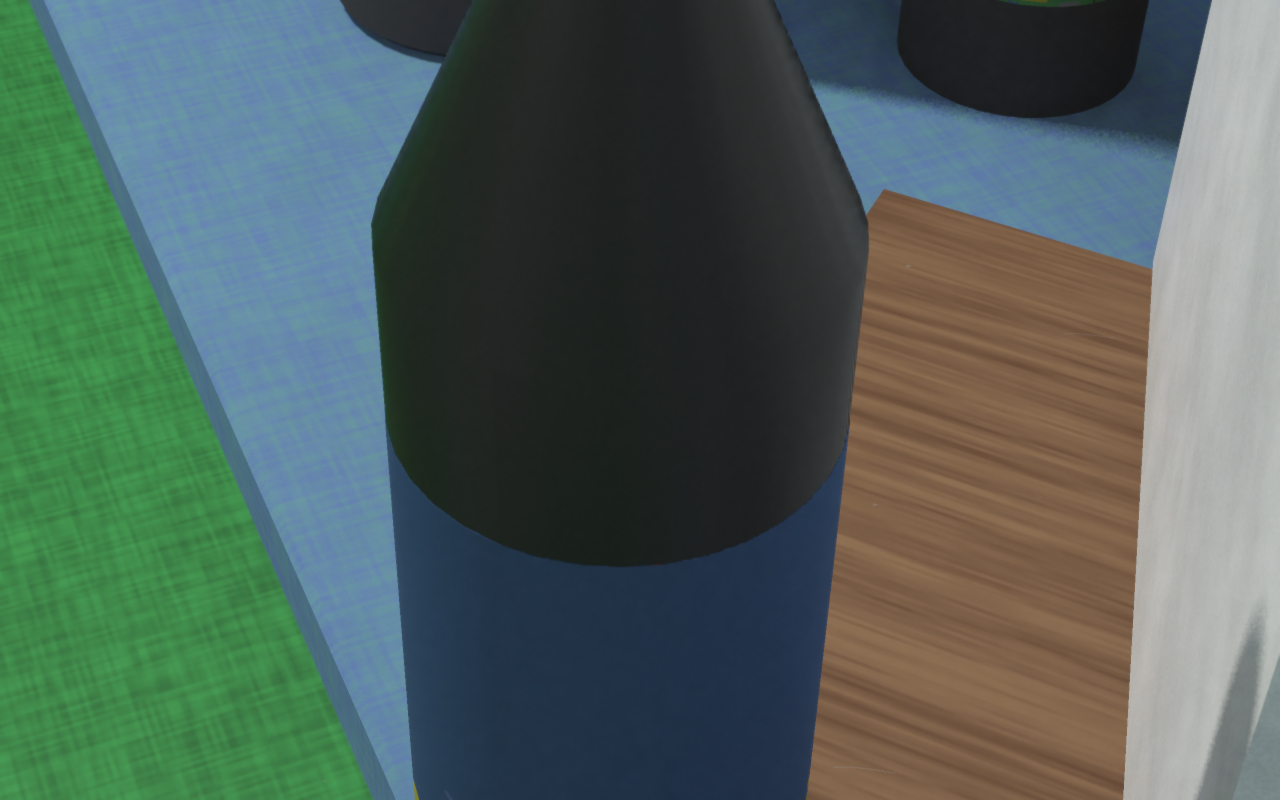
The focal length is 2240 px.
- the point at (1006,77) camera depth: 678 millimetres
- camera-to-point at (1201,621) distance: 407 millimetres
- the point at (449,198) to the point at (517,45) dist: 26 millimetres
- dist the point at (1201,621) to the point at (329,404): 259 millimetres
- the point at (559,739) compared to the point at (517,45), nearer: the point at (517,45)
